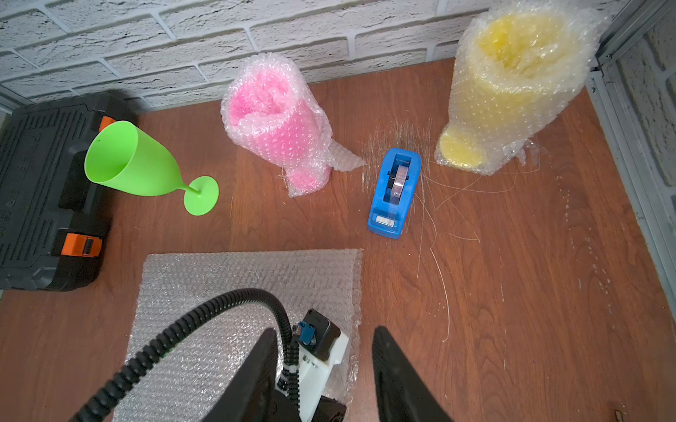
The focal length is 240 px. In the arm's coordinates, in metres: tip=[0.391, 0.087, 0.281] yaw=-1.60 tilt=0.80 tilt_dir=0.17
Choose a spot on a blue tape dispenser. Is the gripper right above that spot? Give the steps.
Blue tape dispenser: pixel (393, 194)
Spot straight below the gripper: (364, 304)
Offset right in the image ≈ 0.049 m
Offset up in the image ≈ 0.139 m
Image right, in the arm's axes = (cos(yaw), sin(yaw)) = (cos(-1.60), sin(-1.60)) = (-0.029, -1.000)
Image up, in the arm's axes = (-sin(yaw), cos(yaw)) = (1.000, -0.029)
Move = offset right × image right + offset up × image up = 0.049 × (-0.029, -1.000) + 0.139 × (1.000, -0.029) = (0.138, -0.053) m
New position = tip + move = (0.391, 0.087) + (0.138, -0.053) = (0.529, 0.034) m
Length of the move = √(0.138² + (-0.053)²) = 0.148 m
Lined up (within 0.02 m)? 0.148 ≥ 0.02, so no
